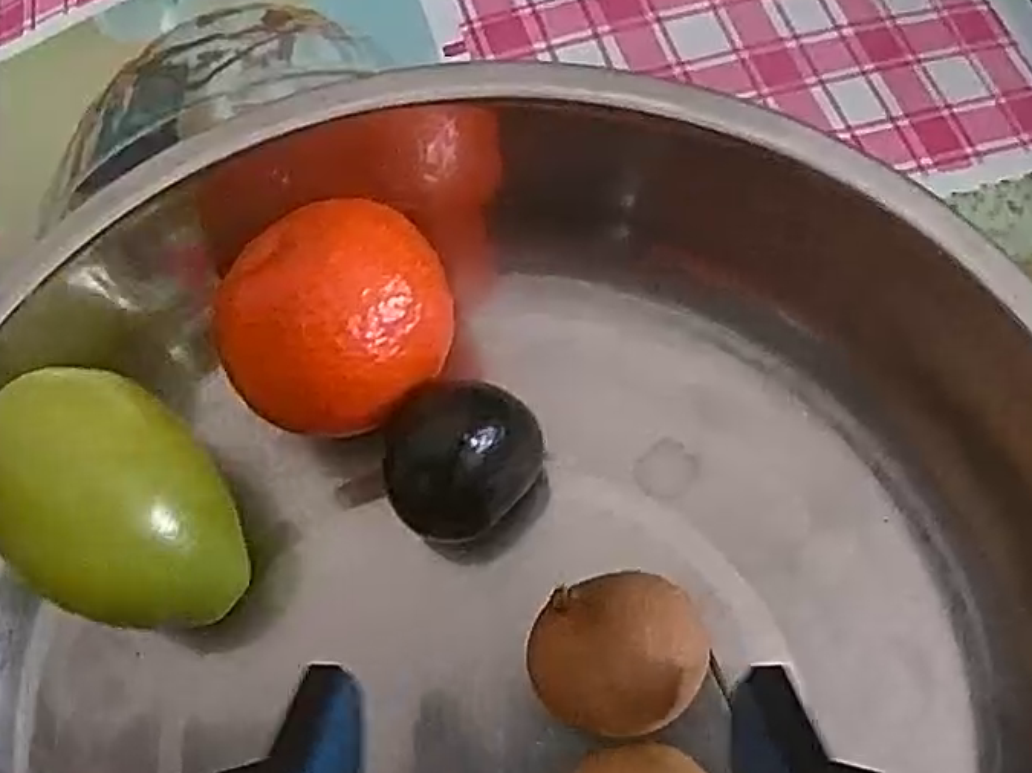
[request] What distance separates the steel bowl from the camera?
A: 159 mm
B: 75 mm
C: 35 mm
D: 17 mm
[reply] A
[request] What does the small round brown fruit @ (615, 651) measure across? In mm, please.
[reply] 27 mm
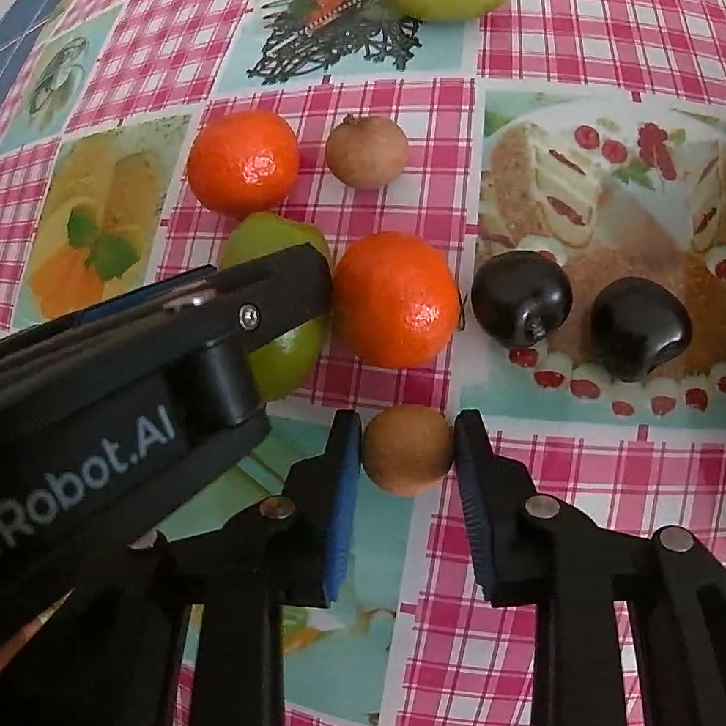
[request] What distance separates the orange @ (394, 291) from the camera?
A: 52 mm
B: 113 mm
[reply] B
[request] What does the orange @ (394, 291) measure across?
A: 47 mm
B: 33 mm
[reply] B
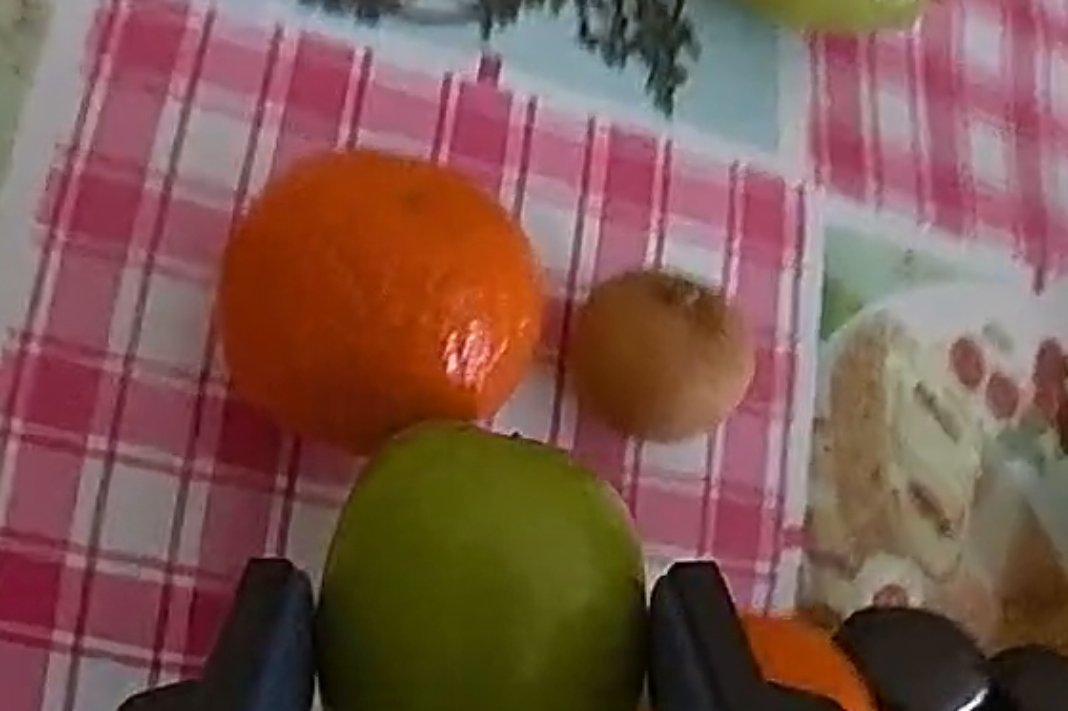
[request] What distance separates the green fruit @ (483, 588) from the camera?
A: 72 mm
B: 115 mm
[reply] B
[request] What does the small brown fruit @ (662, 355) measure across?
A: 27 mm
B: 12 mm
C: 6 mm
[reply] A
